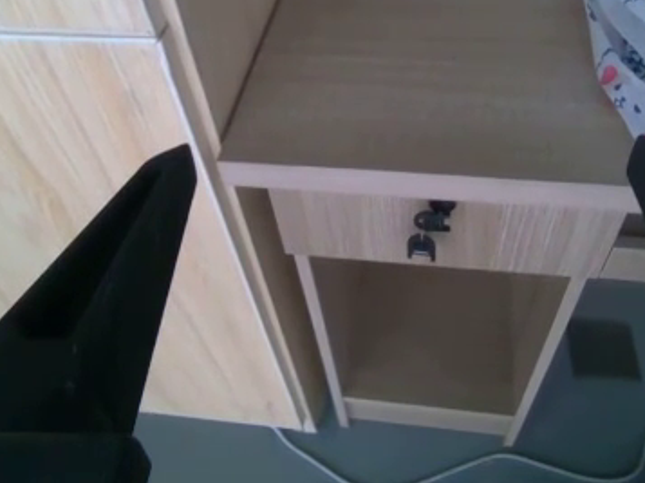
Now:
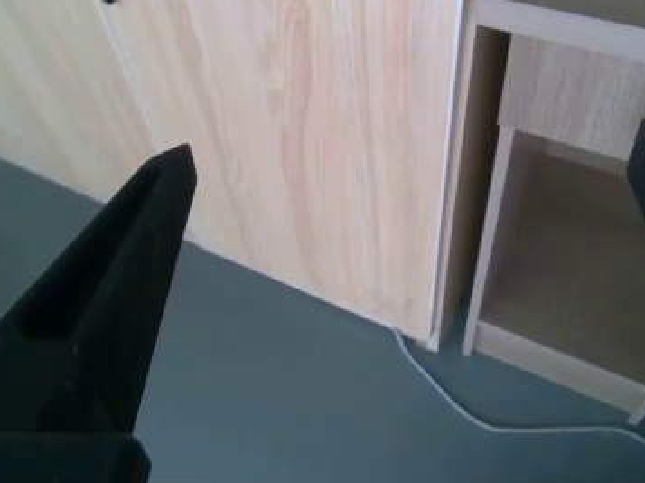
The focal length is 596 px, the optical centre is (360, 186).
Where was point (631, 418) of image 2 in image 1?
[506, 441]
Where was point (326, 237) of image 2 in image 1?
[165, 368]
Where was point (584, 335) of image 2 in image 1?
[443, 381]
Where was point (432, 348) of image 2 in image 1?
[310, 430]
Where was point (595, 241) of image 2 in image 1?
[435, 283]
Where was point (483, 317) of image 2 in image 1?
[346, 394]
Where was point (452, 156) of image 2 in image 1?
[255, 287]
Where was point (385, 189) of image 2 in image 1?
[203, 322]
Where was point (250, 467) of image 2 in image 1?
out of view
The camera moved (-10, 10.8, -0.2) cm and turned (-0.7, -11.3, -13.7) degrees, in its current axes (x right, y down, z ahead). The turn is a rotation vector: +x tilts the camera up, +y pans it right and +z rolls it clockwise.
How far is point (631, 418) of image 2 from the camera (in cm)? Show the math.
In image 1: (506, 441)
Lens distortion: small
Without the rotation = (506, 441) rotated by (0.7, 11.3, 13.7) degrees = (566, 491)
Disparity in y = 491 - 418 = 73 px
Pixels from centre = 491 - 186 = 305 px
Depth = (focal length * move down - pixels from centre * move ahead) / disparity = (596 * 10.8 - 305 * (-0.2)) / 73 = (6436.8 - (-61)) / 73 = 6497.8 / 73 = 89.0 cm
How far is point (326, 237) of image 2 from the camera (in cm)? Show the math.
In image 1: (165, 368)
Lens distortion: small
Without the rotation = (165, 368) rotated by (0.7, 11.3, 13.7) degrees = (254, 316)
Disparity in y = 316 - 237 = 79 px
Pixels from centre = 316 - 186 = 130 px
Depth = (focal length * move down - pixels from centre * move ahead) / disparity = (596 * 10.8 - 130 * (-0.2)) / 79 = (6436.8 - (-26)) / 79 = 6462.8 / 79 = 81.8 cm
